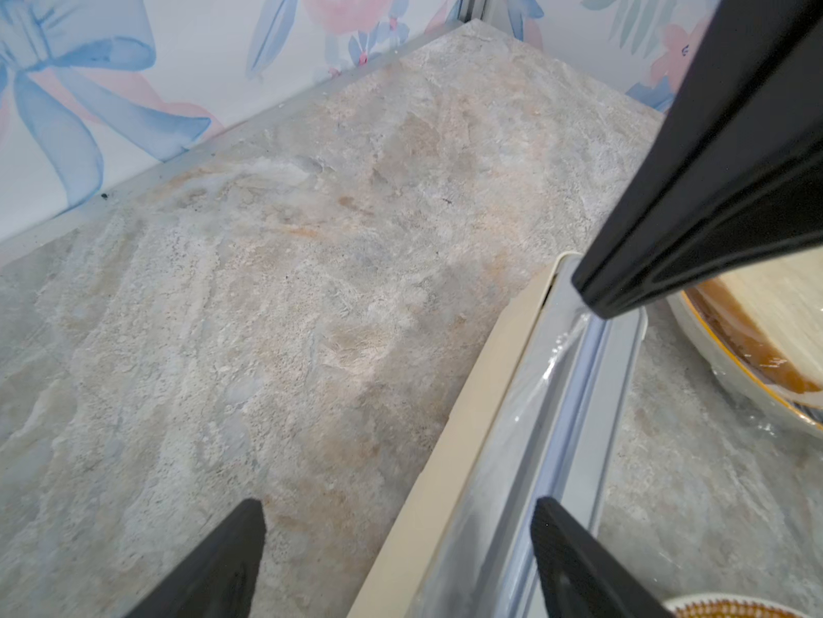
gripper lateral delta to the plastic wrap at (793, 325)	Right by 23.7 centimeters
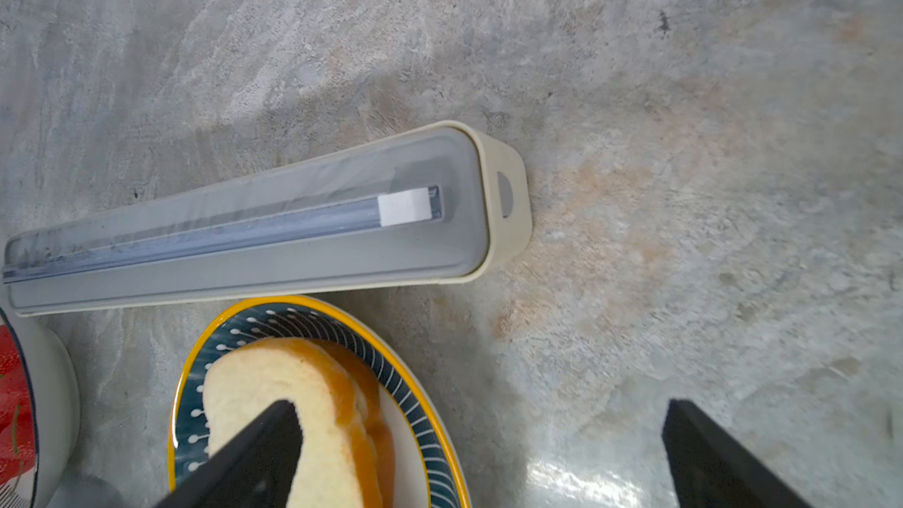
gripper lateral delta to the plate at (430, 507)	Left by 3.0 centimeters
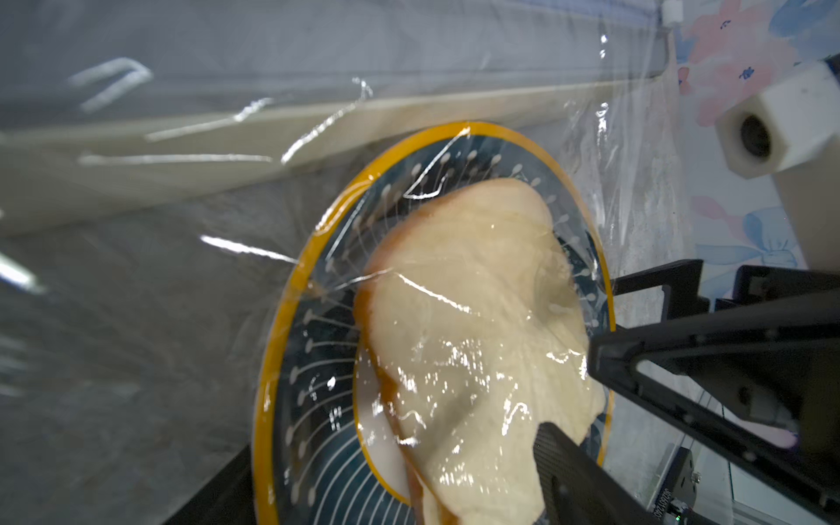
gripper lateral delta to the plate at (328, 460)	Left by 2.6 centimeters
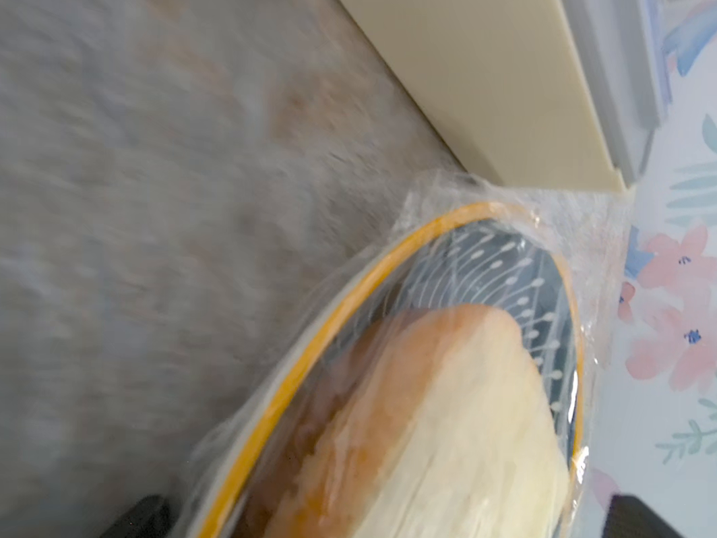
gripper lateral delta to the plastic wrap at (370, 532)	Left by 0.6 centimeters
